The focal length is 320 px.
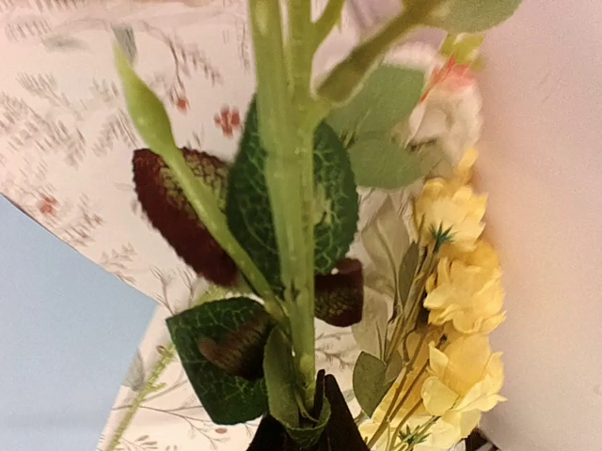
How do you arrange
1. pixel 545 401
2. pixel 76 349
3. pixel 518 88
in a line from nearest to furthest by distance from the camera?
pixel 518 88
pixel 76 349
pixel 545 401

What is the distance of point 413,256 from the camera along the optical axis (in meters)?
0.198

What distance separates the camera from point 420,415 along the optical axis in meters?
0.168

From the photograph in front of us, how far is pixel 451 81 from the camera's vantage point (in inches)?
5.97

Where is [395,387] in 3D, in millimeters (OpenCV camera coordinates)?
(59, 104, 180)

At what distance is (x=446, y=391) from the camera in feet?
0.538

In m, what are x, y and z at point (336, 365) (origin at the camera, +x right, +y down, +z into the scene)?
(0.022, 0.095, 0.201)

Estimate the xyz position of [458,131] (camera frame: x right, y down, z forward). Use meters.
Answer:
(0.089, -0.053, 0.163)

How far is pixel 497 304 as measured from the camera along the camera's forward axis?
185 mm

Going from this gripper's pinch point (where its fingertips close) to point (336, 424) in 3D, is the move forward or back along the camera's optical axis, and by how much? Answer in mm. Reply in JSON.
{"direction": "back", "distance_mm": 28}

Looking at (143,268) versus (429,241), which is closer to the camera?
(143,268)

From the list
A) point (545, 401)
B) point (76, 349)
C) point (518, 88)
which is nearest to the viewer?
point (518, 88)

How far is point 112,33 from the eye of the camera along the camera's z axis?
0.530ft

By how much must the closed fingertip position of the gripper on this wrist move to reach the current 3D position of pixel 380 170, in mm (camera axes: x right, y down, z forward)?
(40, -81, 72)

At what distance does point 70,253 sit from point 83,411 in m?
0.114

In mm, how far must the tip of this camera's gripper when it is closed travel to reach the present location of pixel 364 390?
104

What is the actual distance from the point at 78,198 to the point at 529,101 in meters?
0.268

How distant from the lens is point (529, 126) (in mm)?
145

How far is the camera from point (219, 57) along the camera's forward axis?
17.9cm

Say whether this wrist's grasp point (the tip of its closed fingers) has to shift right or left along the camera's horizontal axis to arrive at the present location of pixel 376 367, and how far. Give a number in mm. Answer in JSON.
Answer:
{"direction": "right", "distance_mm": 44}

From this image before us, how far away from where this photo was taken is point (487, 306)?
0.183 m

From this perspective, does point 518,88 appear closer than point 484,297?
Yes

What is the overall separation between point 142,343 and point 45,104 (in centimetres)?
16.8

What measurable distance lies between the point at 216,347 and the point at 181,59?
0.173 metres

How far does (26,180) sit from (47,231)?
0.038 m

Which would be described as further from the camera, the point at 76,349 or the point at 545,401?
the point at 545,401

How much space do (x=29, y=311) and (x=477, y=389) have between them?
11.41 inches
